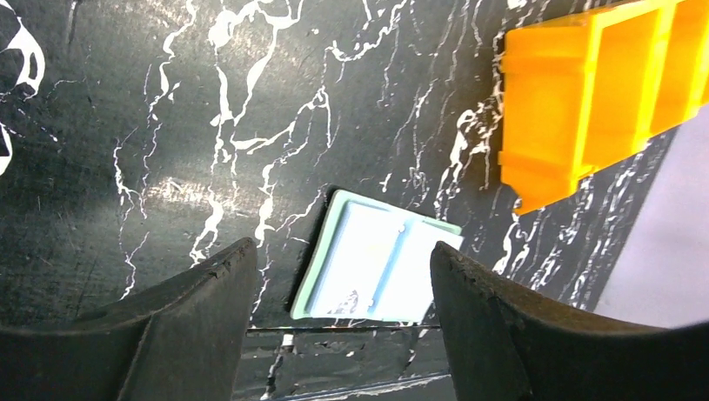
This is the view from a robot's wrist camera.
Q1. So how far away from us is the spot at 144,383 in this picture (inches)?
A1. 2.6 inches

Q2. which one closer to camera, the spot at 245,350 or the spot at 667,88?
A2. the spot at 245,350

Q3. Tell which is farther away: the spot at 83,230 or the spot at 620,45.
A3. the spot at 620,45

Q4. For this image, determine the depth of the spot at 296,177. (Unit: inches)
A4. 10.1 inches

Q5. Estimate the camera's range to the spot at 226,187. (Unit: inches)
A5. 9.1 inches

Q6. Estimate, in the real 3D scene, the distance from the spot at 83,230 to the spot at 245,350. (Unit: inches)
A6. 5.6 inches

